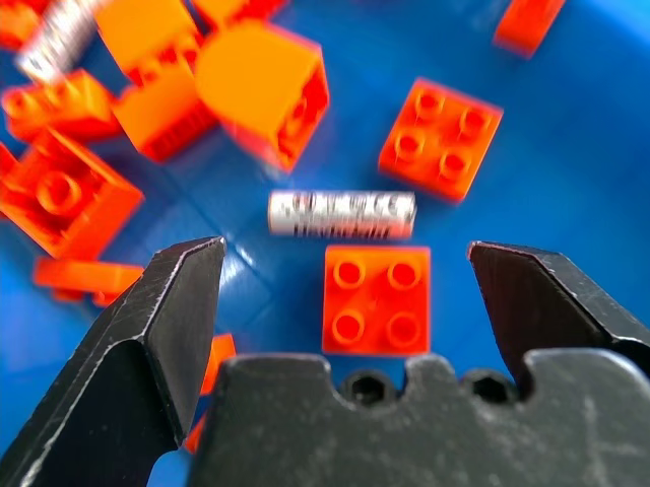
(1) Could you work out the distance between the orange brick at pixel [378, 298] and the spot at pixel [174, 23]? [inches] Leave out the unit.
Solution: 4.6
(2) Looking at this photo, what's the depth of the spot at pixel [174, 23]? [inches] Leave out the unit.
Solution: 5.5
(3) What is the true 3D distance from the spot at pixel [402, 214] to the spot at pixel [120, 216]? [inches] Leave out the unit.
Solution: 3.8
(4) What is the distance between the camera and the spot at pixel [470, 33]? [inches] Leave out the unit.
Solution: 5.6
(5) What is the depth value of the orange brick at pixel [378, 298]? [inches] Leave out the unit.
Solution: 4.6
(6) What distance is there between the spot at pixel [470, 33] and the spot at pixel [260, 280]? [inches] Leave out the unit.
Solution: 4.5
(7) I'm wondering how far the spot at pixel [344, 203] is from the spot at pixel [293, 235]. [inches] Leave out the unit.
Solution: 0.9
(8) Guess how far the spot at pixel [120, 216] is from the lens. [inches] Leave out the unit.
Solution: 5.4
